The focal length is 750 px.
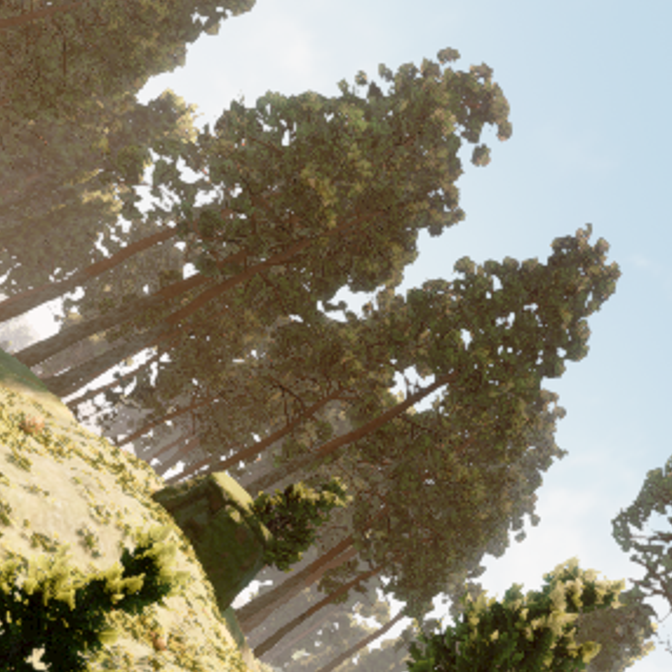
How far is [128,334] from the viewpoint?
190 ft

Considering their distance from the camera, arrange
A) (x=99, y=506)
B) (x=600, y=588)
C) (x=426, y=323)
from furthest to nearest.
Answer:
(x=426, y=323) → (x=600, y=588) → (x=99, y=506)

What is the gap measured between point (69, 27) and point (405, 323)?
31.0 meters

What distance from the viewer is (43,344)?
50.2m

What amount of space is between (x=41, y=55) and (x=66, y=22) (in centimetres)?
444

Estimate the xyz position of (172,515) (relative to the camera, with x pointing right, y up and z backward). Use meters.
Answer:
(-5.37, -6.21, -25.70)

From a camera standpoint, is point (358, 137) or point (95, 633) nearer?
point (95, 633)

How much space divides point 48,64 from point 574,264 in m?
38.2

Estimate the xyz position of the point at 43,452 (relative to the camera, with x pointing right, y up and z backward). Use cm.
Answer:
(-824, -355, -2277)

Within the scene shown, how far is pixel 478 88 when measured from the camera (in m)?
61.0

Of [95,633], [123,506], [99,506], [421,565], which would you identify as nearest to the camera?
[95,633]

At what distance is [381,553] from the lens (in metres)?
50.7

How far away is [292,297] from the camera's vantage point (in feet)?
169

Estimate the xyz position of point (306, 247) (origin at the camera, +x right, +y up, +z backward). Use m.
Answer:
(-1.47, 5.09, -49.46)

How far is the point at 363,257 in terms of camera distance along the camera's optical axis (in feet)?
168

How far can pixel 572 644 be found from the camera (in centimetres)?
2148

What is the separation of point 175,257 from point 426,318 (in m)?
46.6

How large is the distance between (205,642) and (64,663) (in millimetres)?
12306

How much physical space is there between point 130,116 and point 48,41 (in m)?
23.7

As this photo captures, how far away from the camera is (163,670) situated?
45.5 feet

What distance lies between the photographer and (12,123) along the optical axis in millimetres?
69549

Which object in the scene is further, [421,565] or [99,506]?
[421,565]

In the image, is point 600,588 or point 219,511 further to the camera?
point 219,511
